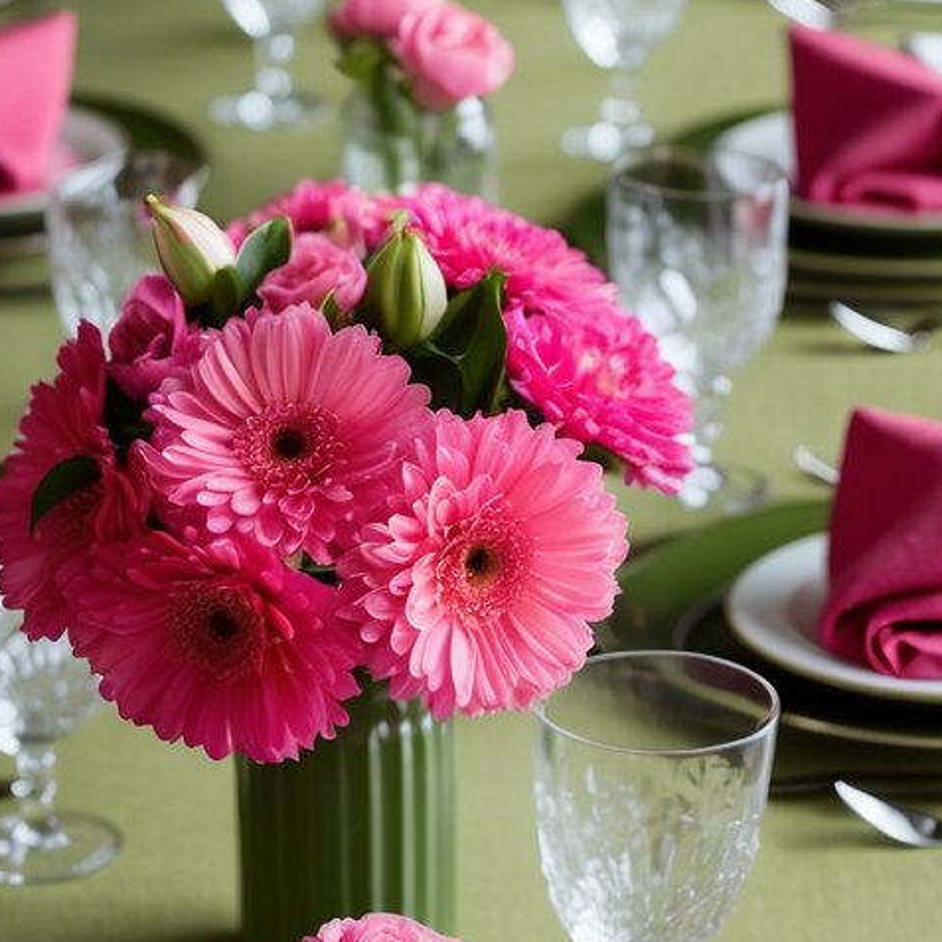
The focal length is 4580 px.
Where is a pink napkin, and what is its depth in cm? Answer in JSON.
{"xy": [933, 135], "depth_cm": 244.8}
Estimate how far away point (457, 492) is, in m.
1.60
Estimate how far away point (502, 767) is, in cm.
200.5
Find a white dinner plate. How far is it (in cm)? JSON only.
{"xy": [903, 220], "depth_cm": 242.7}
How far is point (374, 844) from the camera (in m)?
1.78
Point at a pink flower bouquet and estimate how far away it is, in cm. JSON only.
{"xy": [336, 467], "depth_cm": 161.0}
